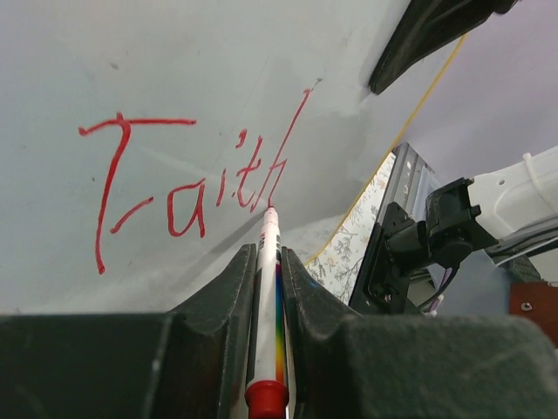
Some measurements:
what depth is the surface at column 350, row 138 at

8.3 inches

hey which is further back, the surface at column 159, row 39 or the surface at column 473, row 233

the surface at column 473, row 233

The surface at column 227, row 41 is how far from the camera?

3.5 inches

is the surface at column 280, row 60 further away than 2 inches from cam

yes

How far away from the viewer does the surface at column 379, row 270 sit?

18.7 inches

